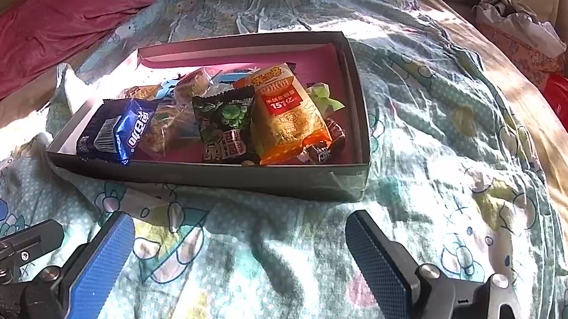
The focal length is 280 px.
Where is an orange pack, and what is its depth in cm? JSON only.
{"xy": [286, 113], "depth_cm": 18.9}
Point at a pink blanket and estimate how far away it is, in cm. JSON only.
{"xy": [62, 16], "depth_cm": 57.6}
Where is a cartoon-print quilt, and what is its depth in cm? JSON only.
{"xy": [428, 135], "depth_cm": 22.6}
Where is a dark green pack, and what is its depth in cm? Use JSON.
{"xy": [226, 126], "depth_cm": 20.7}
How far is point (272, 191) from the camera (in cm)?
20.0
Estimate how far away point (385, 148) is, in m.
0.218
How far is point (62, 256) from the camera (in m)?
0.183
